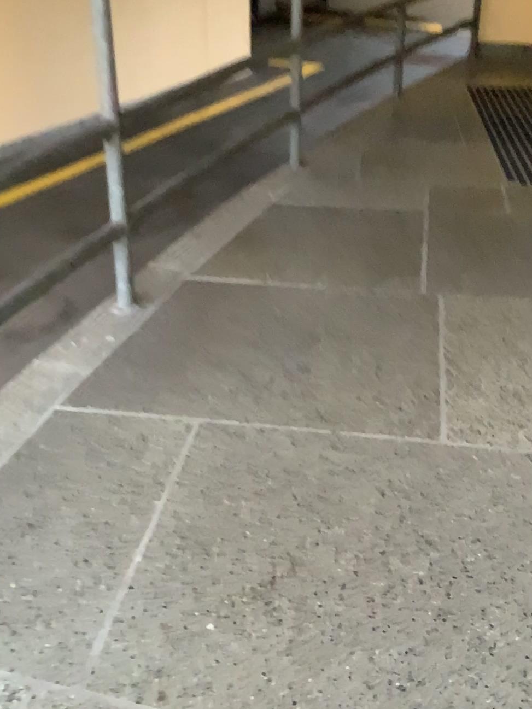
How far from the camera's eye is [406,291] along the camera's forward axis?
228 centimetres

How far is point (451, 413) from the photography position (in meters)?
1.77

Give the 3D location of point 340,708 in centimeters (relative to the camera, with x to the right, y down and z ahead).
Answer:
(9, 45, 116)

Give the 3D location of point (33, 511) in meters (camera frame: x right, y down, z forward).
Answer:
(-0.39, 0.26, 1.52)

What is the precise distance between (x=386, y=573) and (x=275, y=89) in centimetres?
198

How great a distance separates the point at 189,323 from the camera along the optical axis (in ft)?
6.95

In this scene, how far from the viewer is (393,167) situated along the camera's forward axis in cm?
330

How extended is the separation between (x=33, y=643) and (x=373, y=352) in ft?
3.30

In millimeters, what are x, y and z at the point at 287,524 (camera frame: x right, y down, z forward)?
(36, 279, 1480)

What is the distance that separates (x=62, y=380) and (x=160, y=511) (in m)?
0.50

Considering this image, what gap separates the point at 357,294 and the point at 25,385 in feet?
2.84

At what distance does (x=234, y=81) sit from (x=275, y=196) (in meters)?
0.48

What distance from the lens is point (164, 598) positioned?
1335 mm

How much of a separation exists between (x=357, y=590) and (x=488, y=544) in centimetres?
24

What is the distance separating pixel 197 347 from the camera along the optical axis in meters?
2.01

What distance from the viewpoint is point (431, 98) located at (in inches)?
162

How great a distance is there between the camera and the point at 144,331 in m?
2.08

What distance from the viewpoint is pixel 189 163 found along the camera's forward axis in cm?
246
